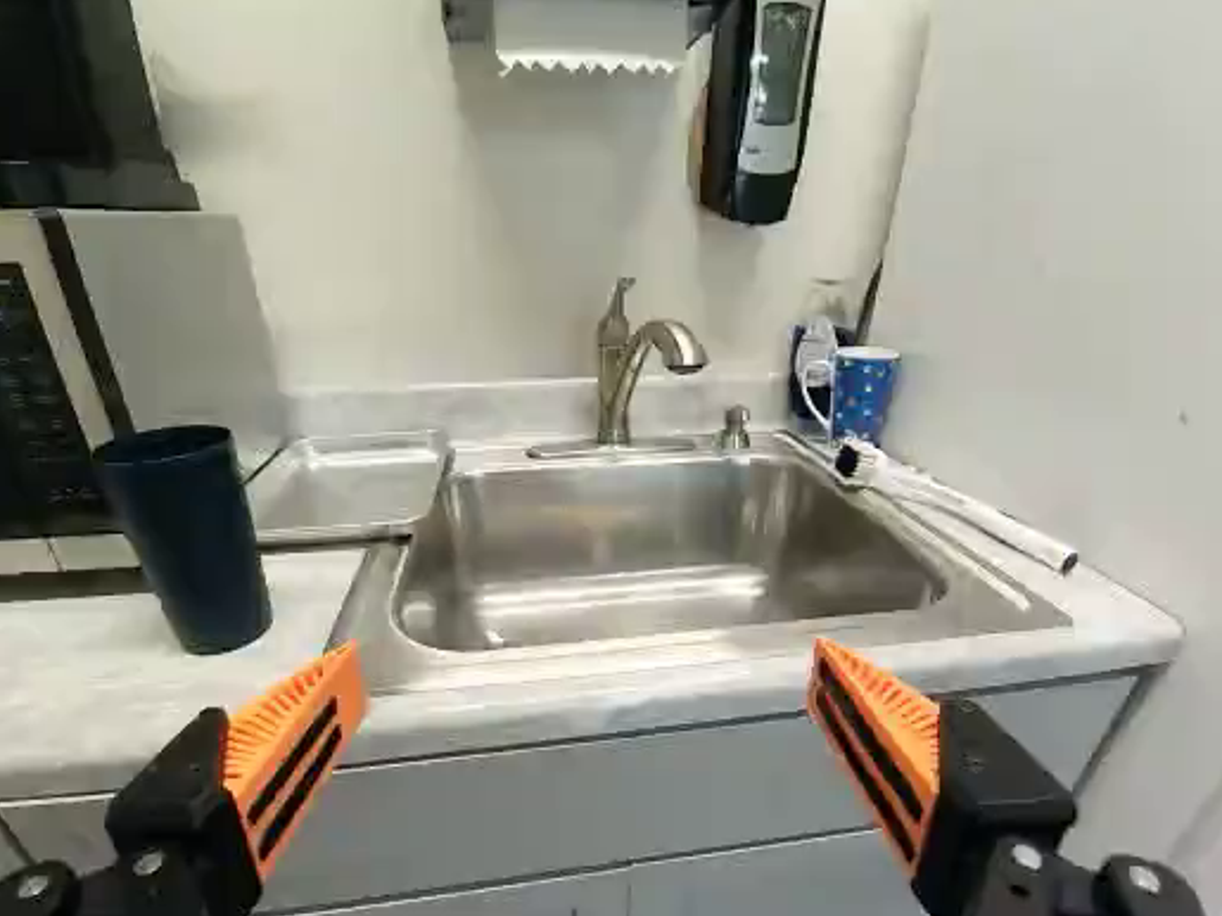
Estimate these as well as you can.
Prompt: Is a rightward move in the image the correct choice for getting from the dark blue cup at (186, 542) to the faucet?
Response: Yes

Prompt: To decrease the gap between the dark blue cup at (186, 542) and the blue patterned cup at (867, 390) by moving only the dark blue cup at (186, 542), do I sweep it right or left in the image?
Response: Right

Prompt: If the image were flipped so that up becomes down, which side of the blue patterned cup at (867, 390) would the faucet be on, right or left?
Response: Left

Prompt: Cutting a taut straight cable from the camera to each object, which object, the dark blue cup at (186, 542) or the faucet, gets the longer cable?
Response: The faucet

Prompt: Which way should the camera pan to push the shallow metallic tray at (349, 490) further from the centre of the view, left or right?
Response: Right

